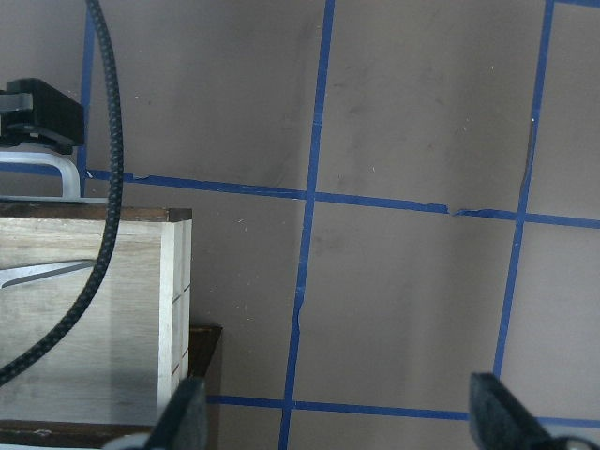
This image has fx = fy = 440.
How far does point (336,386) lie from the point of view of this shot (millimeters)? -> 496 mm
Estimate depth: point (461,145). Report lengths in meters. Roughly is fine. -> 0.48 m
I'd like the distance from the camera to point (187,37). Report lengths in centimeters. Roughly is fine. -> 45 cm
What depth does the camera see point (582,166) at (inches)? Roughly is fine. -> 19 in
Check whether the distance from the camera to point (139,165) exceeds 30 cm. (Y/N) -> Y
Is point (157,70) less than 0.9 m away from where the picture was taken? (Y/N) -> Y
